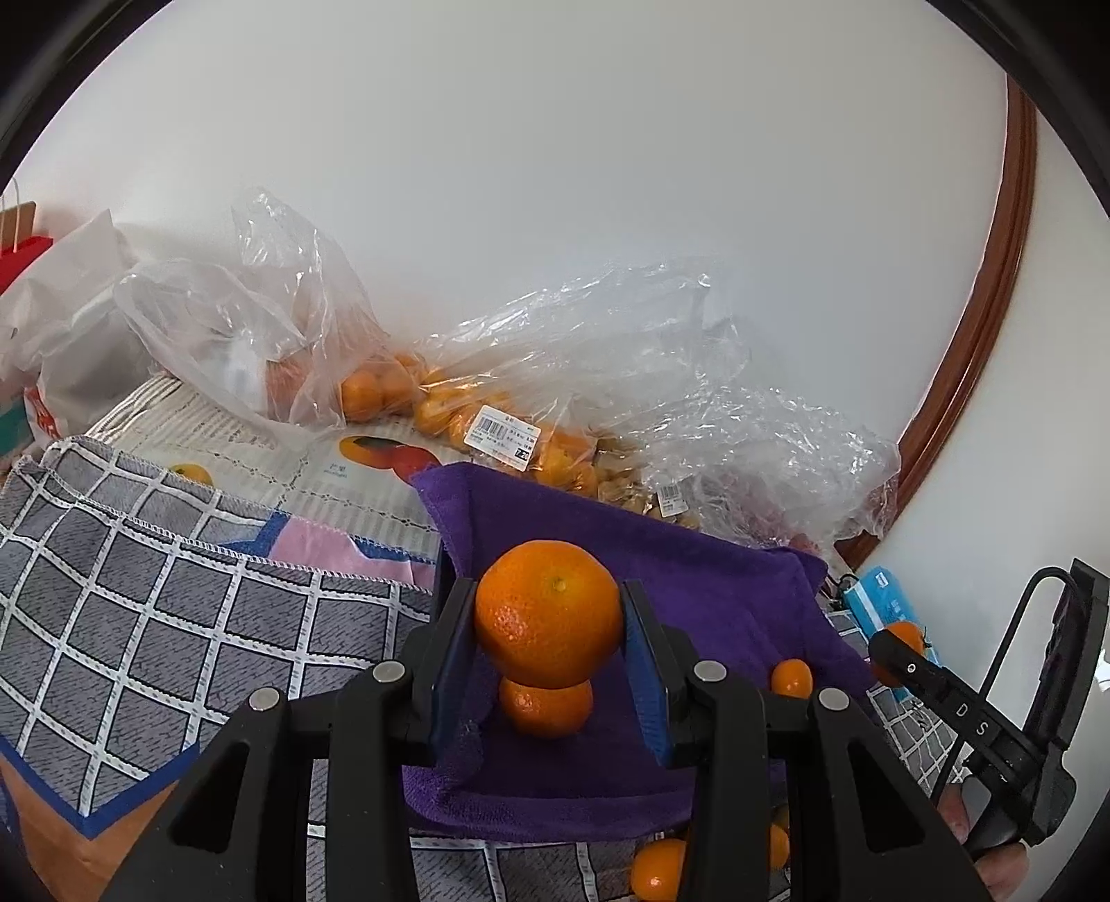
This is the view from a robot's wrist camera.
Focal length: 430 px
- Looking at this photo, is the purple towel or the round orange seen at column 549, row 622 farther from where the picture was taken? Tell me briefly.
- The purple towel is the farther one.
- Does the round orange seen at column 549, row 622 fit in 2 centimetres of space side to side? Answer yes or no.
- No
